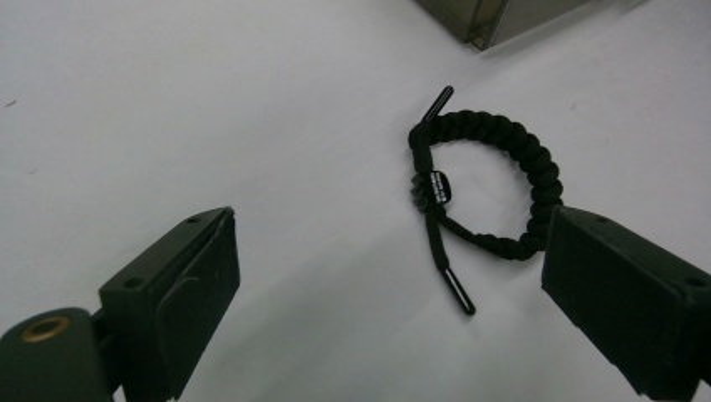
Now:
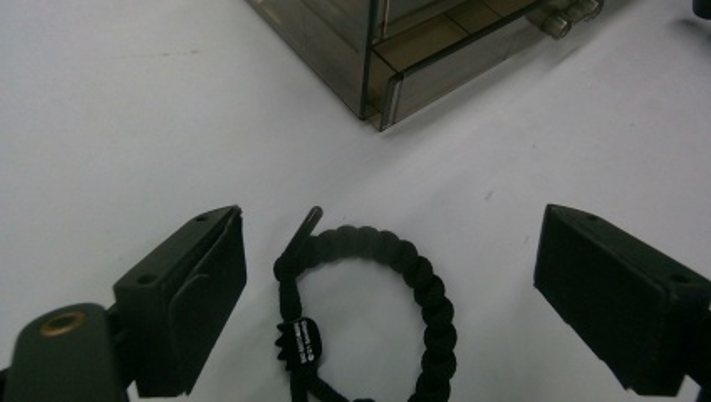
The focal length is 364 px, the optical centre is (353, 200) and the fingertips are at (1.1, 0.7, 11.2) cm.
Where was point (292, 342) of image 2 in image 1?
[429, 187]
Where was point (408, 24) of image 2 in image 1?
out of view
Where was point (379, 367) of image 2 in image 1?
[494, 216]
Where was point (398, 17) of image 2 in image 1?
out of view
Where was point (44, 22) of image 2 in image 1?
out of view
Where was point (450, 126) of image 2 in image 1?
[538, 53]
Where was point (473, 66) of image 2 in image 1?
[559, 4]
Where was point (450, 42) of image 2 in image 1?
out of view
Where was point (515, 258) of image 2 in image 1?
[599, 152]
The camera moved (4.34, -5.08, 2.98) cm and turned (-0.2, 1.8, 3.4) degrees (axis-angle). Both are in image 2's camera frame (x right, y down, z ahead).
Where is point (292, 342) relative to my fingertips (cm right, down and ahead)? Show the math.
Same point in image 1: (429, 187)
Lens distortion: small
Without the rotation = (429, 187) rotated by (0.2, -1.8, -3.4) degrees = (416, 182)
Parallax in y = 182 - 342 = -160 px
Pixels from centre = 182 - 200 = -18 px
Depth = (focal length · move down - pixels from centre · move ahead) / parallax = (364 · (-5.08) - (-18) · 2.98) / (-160) = (-1849.12 - (-53.64)) / (-160) = -1795.48 / (-160) = 11.2 cm
Right of the camera = (x - centre x) · depth / focal length = (292 - 353) · 11.2 / 364 = -1.9 cm
Down from the camera = (y - centre y) · depth / focal length = (342 - 200) · 11.2 / 364 = 4.4 cm
Offset = (right, down, depth) - fingertips = (-1.9, 4.4, 11.2) - (1.1, 0.7, 11.2) = (-3.0, 3.7, 0.0) cm
Between the fingers? no
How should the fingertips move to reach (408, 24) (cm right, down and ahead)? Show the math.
Same point in image 1: out of view, so can't triangulate
Estimated depth ≈ 13.0 cm
Right of the camera = (x - centre x) · depth / focal length = (408 - 353) · 13.0 / 364 = 2.0 cm
Down from the camera = (y - centre y) · depth / focal length = (24 - 200) · 13.0 / 364 = -6.3 cm
Offset = (right, down, depth) - fingertips = (2.0, -6.3, 13.0) - (1.1, 0.7, 11.2) = (0.9, -7.0, 1.8) cm
Between the fingers? no
